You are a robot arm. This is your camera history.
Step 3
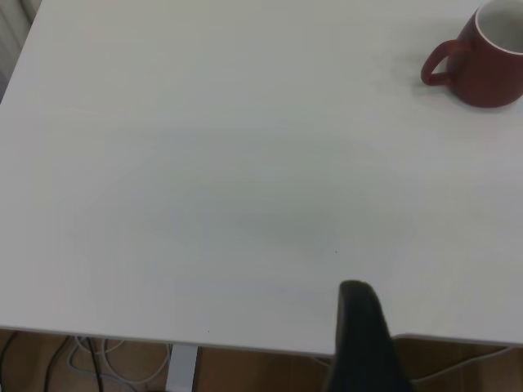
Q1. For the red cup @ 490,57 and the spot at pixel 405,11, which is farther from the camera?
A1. the spot at pixel 405,11

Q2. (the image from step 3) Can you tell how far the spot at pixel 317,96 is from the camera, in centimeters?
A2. 58 cm

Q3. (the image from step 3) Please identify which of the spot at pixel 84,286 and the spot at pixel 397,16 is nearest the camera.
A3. the spot at pixel 84,286

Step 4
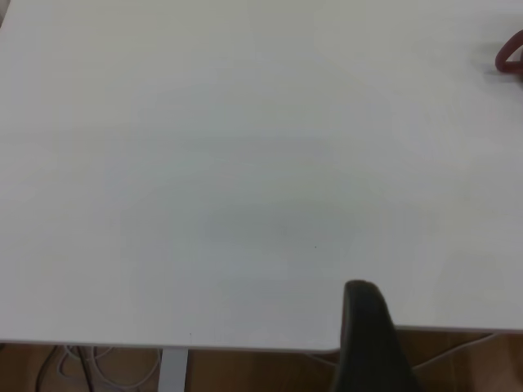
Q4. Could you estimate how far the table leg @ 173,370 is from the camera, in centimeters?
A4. 127 cm

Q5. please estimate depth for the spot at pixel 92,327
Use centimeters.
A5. 46 cm

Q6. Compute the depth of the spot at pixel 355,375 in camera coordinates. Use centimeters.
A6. 9 cm

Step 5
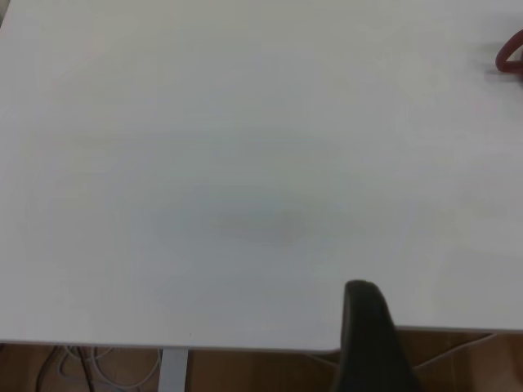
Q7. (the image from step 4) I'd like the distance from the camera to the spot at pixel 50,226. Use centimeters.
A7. 50 cm

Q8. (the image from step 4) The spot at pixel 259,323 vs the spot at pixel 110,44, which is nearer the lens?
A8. the spot at pixel 259,323

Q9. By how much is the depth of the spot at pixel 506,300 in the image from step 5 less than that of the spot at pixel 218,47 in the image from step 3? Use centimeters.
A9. 14 cm

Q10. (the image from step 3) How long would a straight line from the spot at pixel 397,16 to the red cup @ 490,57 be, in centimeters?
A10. 17 cm

